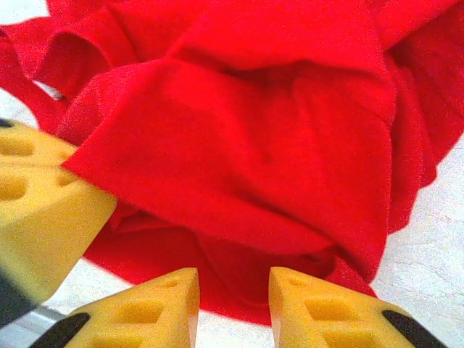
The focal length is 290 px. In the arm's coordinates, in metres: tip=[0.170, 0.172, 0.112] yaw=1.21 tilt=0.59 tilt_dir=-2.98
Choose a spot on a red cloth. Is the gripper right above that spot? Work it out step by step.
Red cloth: at (263, 134)
Going straight down, the gripper lands at: (256, 258)
Gap right in the image ≈ 0.004 m
Gap up in the image ≈ 0.055 m
Image right, in the arm's axes = (cos(yaw), sin(yaw)) = (cos(1.21), sin(1.21)) = (0.353, 0.936)
Image up, in the arm's axes = (-sin(yaw), cos(yaw)) = (-0.936, 0.353)
Move = gap right * image right + gap up * image up = 0.004 * (0.353, 0.936) + 0.055 * (-0.936, 0.353) = (-0.050, 0.023) m
Target = tip + move = (0.170, 0.172) + (-0.050, 0.023) = (0.120, 0.195) m
Distance to move = sqrt((-0.050)^2 + 0.023^2) = 0.055 m
Lined up (within 0.02 m)? 0.055 >= 0.02, so no
